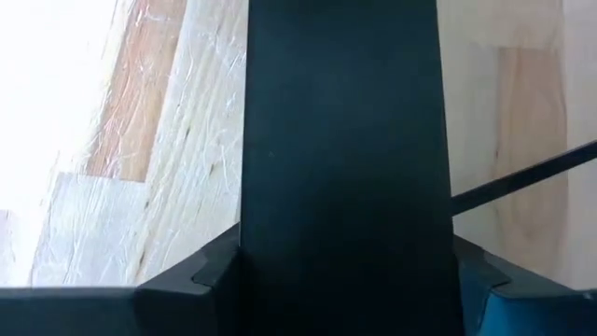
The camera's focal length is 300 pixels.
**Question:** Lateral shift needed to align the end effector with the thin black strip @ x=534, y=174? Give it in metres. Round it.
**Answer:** 0.09 right

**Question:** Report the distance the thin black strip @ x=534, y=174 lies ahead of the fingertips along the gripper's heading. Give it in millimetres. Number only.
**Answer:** 19

